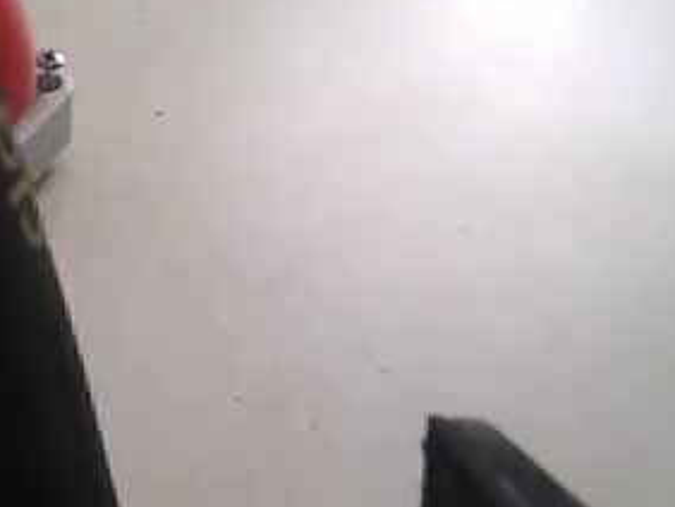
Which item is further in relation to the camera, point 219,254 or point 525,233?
point 525,233

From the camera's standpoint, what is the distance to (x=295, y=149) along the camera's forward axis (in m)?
0.348

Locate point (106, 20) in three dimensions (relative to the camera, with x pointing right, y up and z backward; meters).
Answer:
(-0.073, 0.074, -0.365)

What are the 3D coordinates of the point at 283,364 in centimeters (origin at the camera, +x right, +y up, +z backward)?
(-1.4, -2.8, -29.8)

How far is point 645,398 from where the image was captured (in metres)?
0.321

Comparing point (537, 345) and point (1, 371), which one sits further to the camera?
point (537, 345)

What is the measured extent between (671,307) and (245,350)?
12.4 cm

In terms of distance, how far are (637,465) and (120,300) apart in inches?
5.26

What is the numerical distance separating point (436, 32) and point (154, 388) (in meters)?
0.177

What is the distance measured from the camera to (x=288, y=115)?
1.169 ft

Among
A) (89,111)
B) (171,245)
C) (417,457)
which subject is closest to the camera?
(417,457)

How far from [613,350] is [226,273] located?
4.13 inches

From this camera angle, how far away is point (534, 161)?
0.370 meters

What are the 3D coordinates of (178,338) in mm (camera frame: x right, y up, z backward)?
(-40, -21, -294)

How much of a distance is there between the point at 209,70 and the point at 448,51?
0.276ft

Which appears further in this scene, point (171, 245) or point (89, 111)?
point (89, 111)

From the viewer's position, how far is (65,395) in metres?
0.116

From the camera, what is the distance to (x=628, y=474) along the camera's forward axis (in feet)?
0.996

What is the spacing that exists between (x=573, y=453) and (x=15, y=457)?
0.212m

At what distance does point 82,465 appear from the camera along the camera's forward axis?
0.387 feet

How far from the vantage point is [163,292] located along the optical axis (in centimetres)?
30.2

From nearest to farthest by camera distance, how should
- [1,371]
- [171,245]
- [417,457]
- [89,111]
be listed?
[1,371]
[417,457]
[171,245]
[89,111]

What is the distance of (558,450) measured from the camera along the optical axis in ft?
0.992
